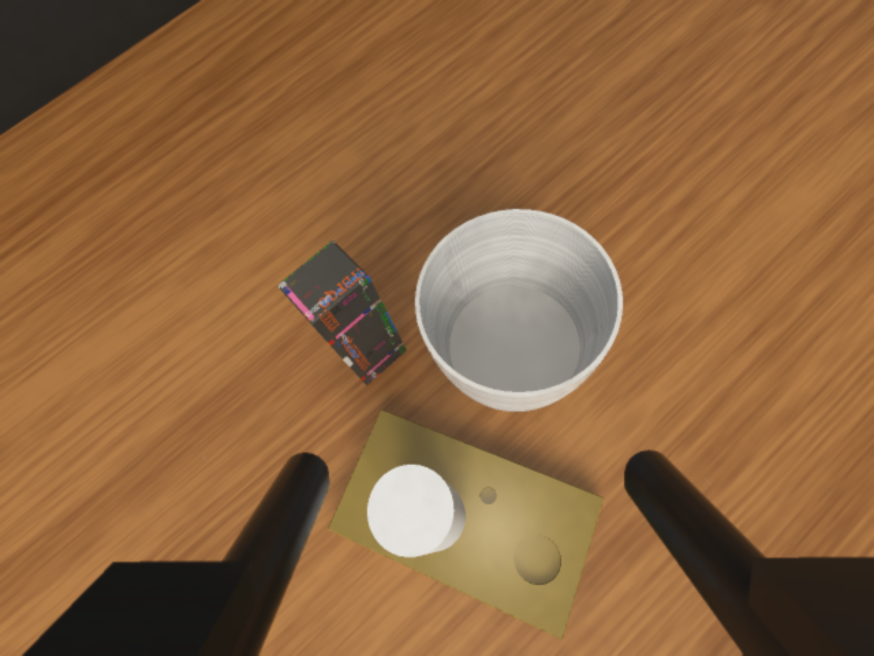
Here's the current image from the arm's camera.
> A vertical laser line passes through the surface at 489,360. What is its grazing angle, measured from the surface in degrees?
90
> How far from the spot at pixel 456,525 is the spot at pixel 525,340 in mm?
107
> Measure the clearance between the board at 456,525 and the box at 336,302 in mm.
19
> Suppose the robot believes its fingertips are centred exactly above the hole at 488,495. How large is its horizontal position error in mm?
2
